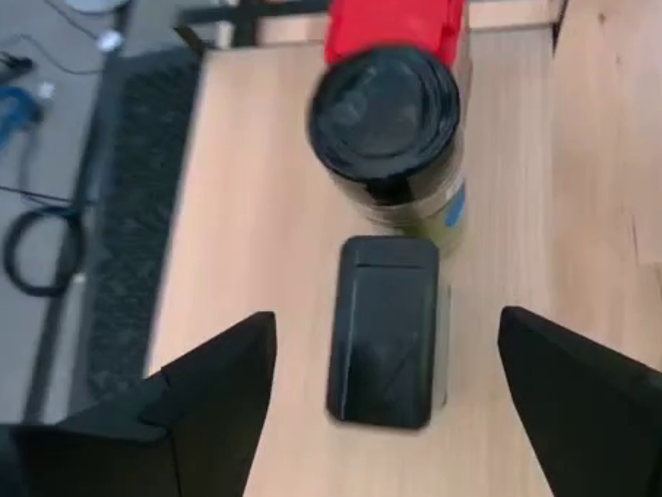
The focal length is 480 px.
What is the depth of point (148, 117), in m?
0.723
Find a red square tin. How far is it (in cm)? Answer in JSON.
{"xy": [395, 15], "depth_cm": 16.9}
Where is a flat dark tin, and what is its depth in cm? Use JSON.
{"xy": [386, 329], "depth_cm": 14.0}
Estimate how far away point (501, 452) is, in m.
0.202
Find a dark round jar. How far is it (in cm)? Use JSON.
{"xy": [386, 120], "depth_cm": 13.2}
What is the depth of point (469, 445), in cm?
20.6
